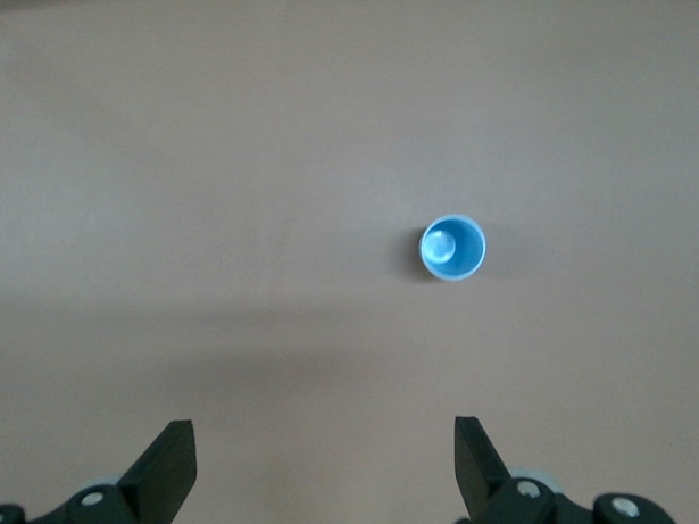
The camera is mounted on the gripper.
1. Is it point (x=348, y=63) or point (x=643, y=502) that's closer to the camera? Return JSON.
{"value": "point (x=643, y=502)"}
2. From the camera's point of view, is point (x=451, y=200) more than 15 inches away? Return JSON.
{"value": true}
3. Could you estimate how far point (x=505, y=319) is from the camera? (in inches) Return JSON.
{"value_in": 25.4}
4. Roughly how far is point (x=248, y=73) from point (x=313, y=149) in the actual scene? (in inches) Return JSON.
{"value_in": 5.8}
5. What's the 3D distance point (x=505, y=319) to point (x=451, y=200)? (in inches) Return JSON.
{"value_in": 7.6}
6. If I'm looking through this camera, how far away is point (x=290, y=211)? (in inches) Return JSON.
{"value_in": 25.7}
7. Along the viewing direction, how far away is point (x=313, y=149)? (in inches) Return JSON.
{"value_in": 25.5}
